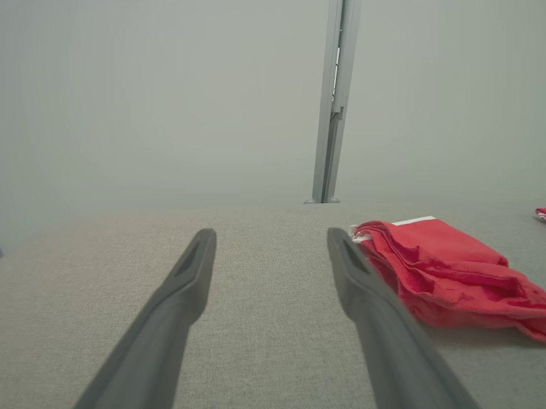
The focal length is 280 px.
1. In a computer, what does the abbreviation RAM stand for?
Random access memory
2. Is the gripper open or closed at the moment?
The gripper is open.
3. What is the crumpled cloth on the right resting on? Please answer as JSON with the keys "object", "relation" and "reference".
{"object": "crumpled red cloth", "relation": "on", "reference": "pale speckled surface"}
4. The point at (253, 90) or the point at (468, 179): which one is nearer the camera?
the point at (253, 90)
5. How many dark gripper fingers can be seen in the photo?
There are two gripper fingers visible.
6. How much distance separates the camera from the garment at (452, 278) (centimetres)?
21.6 centimeters
